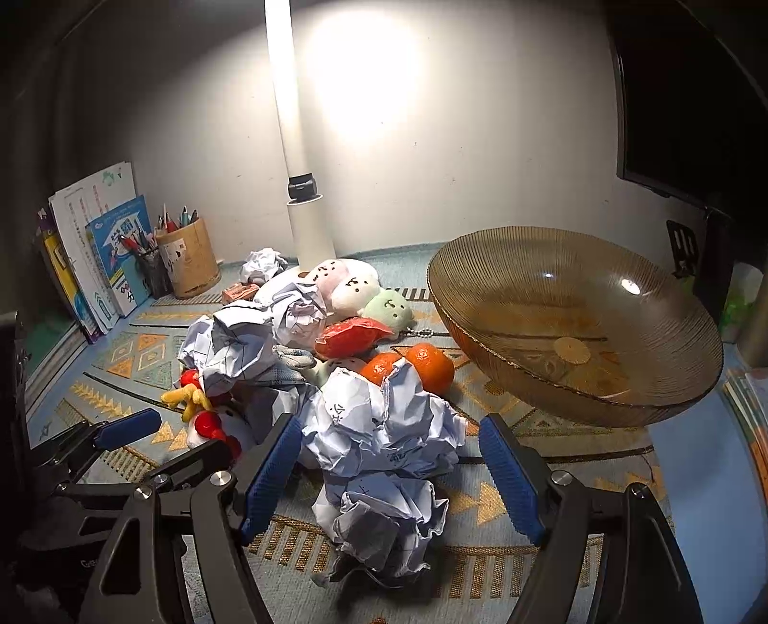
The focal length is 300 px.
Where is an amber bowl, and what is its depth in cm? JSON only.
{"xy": [571, 321], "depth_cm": 26.7}
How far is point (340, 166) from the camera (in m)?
0.345
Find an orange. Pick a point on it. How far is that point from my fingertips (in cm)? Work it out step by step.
Where the fingertips would meet: at (390, 422), depth ~ 12.9 cm
Orange: at (430, 363), depth ~ 19.6 cm
Forward = object depth - fingertip depth = 19.6 - 12.9 = 6.7 cm
Right of the fingertips ~ 2.8 cm
Down from the fingertips ~ -2.1 cm
Distance = sqrt(forward**2 + right**2 + down**2) = sqrt(6.7**2 + 2.8**2 + (-2.1)**2) = 7.6 cm
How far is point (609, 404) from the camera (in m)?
0.105
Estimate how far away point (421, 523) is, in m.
0.110
